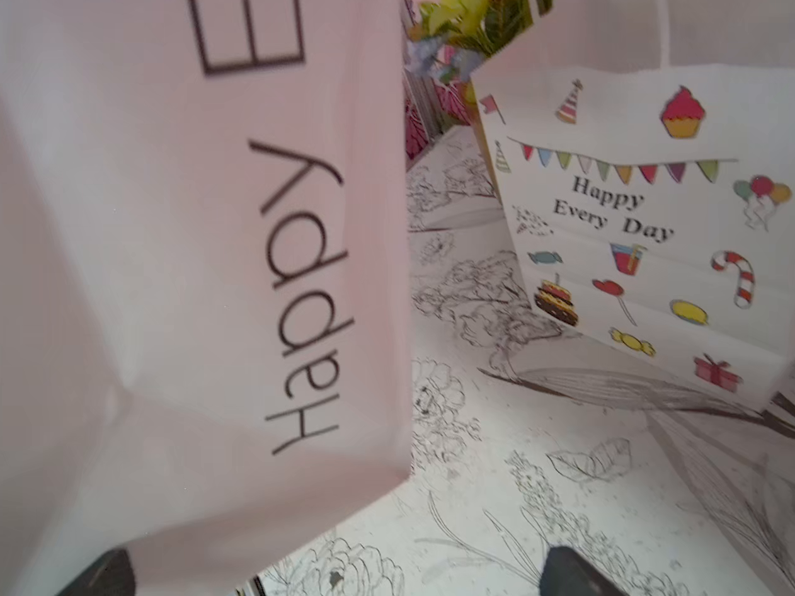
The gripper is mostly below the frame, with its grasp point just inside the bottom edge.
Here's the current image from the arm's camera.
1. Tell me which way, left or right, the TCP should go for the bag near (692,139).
Going by the photo, right.
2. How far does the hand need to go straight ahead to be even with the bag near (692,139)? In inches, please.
Something like 7.4 inches.
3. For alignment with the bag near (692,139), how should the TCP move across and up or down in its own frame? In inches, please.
Shift 7.5 inches to the right and 2.9 inches up.
